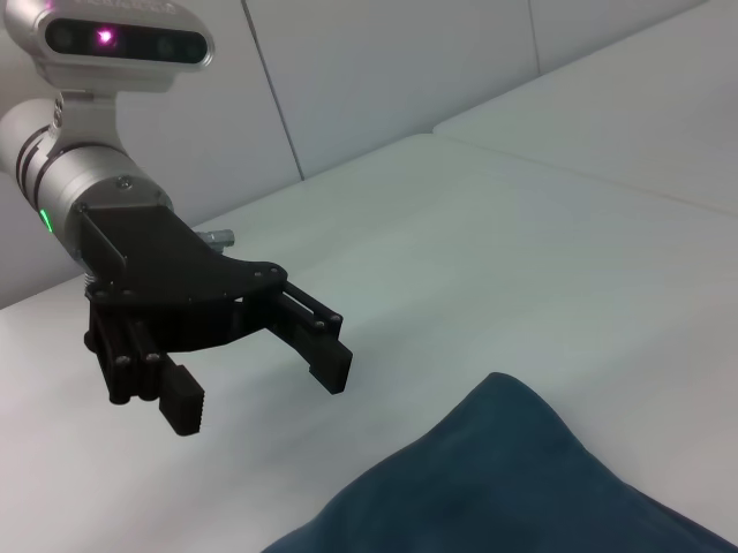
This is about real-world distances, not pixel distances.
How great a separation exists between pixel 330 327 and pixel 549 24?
2.622 ft

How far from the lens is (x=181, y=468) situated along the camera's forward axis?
455 mm

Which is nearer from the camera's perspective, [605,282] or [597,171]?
[605,282]

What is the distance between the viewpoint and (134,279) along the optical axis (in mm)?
313

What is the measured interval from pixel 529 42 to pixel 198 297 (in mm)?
806

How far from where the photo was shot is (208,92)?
82.7 cm

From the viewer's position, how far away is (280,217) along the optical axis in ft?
2.668

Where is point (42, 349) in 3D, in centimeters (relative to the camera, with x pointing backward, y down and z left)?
(-67.8, 6.7, 32.0)

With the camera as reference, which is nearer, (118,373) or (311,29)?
(118,373)

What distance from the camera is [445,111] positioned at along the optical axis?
963 millimetres

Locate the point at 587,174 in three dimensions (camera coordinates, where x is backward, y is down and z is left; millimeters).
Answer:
(-669, -101, -202)

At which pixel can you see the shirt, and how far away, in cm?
(519, 485), 33.8 cm

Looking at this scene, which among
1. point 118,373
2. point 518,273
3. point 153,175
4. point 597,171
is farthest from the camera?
point 153,175

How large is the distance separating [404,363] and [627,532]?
0.206 m

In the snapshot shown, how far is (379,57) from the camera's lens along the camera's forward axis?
0.897m

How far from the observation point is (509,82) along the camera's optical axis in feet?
3.242

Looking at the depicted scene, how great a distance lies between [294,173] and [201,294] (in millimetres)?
614

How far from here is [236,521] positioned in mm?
399
